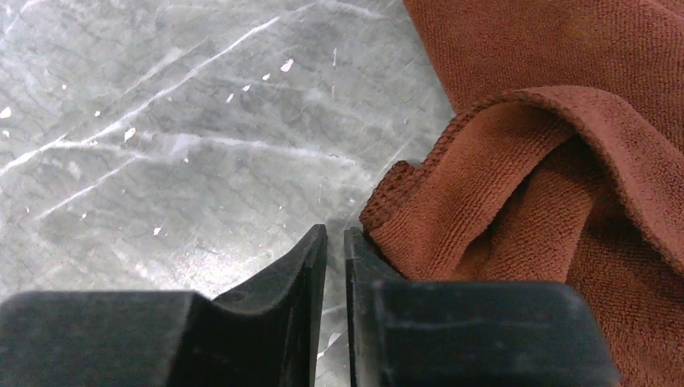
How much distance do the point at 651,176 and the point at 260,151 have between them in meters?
0.148

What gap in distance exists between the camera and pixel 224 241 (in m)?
0.159

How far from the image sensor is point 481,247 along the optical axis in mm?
125

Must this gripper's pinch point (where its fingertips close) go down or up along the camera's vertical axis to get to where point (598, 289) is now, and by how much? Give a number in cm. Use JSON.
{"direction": "down", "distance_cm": 1.9}

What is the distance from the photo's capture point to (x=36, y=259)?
0.167m

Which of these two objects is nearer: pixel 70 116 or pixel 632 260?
pixel 632 260

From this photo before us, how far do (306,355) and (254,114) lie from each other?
0.354ft

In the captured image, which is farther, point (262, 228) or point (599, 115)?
point (262, 228)

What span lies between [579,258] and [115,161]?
20.9cm

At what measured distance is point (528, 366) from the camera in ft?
0.098

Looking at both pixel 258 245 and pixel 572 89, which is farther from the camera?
pixel 258 245

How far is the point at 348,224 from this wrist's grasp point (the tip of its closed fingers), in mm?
9

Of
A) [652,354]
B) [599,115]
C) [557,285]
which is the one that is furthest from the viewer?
[652,354]

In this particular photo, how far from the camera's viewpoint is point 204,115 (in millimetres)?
163

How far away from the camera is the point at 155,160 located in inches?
6.46

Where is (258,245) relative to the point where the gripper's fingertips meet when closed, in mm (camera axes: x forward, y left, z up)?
(8, 35, -5)

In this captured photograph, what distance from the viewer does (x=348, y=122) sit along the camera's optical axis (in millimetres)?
157

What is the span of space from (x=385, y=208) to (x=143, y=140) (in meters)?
0.121

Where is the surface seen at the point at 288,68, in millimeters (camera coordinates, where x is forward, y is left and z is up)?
(161, 28, 57)

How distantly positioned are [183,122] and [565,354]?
0.563 ft

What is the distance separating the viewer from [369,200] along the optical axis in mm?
143

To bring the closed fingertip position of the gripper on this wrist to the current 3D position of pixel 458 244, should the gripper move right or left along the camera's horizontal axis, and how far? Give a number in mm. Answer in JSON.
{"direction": "right", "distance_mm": 42}

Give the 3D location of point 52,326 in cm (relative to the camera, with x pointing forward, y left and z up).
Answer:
(3.2, 2.7, -1.2)

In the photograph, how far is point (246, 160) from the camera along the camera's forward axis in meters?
0.160

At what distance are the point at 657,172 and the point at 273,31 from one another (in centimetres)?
16.2

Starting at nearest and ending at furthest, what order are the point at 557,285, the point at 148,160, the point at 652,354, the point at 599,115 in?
the point at 557,285 → the point at 599,115 → the point at 652,354 → the point at 148,160

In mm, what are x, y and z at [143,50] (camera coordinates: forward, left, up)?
(168, 99, 69)
